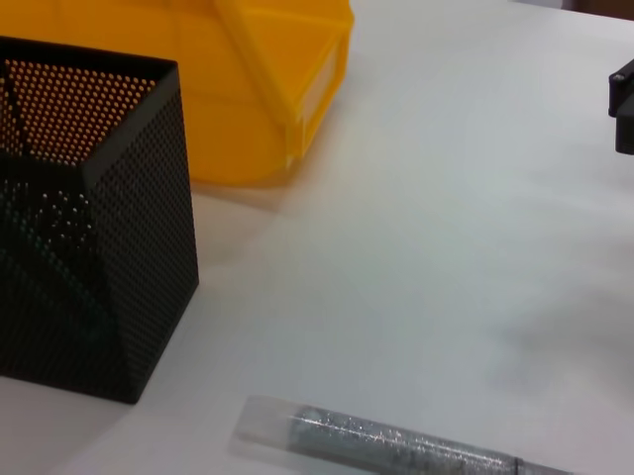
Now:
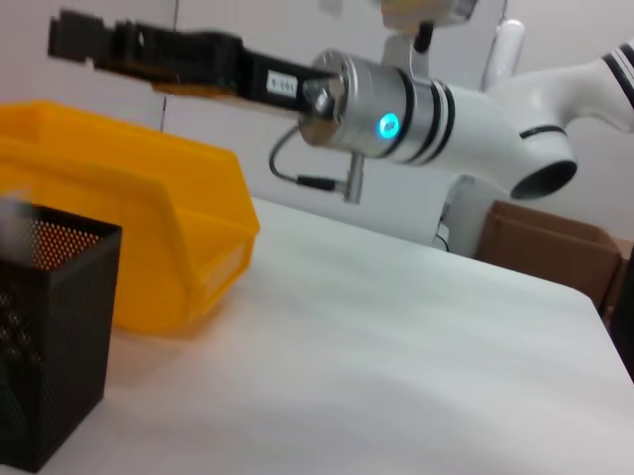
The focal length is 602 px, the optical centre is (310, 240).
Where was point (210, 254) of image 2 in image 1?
[294, 65]
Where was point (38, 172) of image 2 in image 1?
out of view
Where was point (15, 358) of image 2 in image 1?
[70, 282]
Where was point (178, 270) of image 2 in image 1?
[263, 103]
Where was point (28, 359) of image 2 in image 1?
[88, 282]
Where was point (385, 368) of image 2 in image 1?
[542, 193]
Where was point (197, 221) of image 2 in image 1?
[271, 20]
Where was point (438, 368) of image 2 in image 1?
[611, 184]
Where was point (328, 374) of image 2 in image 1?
[470, 212]
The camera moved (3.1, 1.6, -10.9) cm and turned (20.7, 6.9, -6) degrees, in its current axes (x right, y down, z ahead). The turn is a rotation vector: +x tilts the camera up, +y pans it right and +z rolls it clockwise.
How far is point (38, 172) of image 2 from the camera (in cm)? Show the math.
Match in image 1: out of view, so can't triangulate
Estimated depth ≈ 40.2 cm
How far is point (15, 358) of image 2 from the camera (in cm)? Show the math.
Match in image 1: (70, 282)
Lens distortion: small
Without the rotation = (70, 282) rotated by (-20.7, -6.9, 6) degrees = (-63, 492)
Shift in y = 492 - 358 = 134 px
Pixels from centre = 492 - 240 = 252 px
Depth = (focal length × move down - pixels from centre × move ahead) / shift = (602 × 1.6 - 252 × (-10.9)) / 134 = (963.2 - (-2746.8)) / 134 = 3710 / 134 = 27.7 cm
